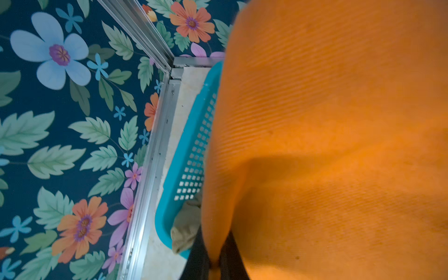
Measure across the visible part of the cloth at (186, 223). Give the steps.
Physical size ≈ 9.1 cm
Opposite edges: (175, 253), (198, 193)
Size in pixels = sqrt((198 - 175)^2 + (253 - 193)^2) = 64 px
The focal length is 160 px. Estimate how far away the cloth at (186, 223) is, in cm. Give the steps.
Depth = focal length * physical size / size in pixels = 160 * 9.1 / 64 = 22.8 cm
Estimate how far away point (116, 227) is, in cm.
35.8
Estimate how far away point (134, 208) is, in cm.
39.4
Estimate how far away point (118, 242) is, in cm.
37.0
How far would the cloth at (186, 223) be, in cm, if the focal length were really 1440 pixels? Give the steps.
Depth = focal length * physical size / size in pixels = 1440 * 9.1 / 64 = 204.8 cm
